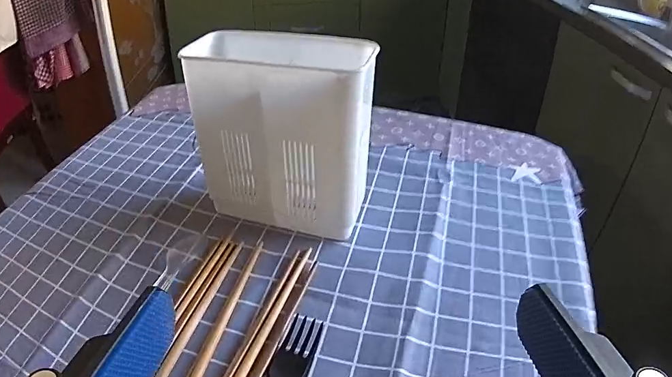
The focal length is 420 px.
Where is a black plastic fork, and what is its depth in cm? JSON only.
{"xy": [292, 363], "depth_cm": 25.7}
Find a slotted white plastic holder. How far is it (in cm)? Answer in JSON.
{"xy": [281, 103], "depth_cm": 28.4}
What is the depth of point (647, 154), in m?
0.662
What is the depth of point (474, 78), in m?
1.544
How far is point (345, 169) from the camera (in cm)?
30.5
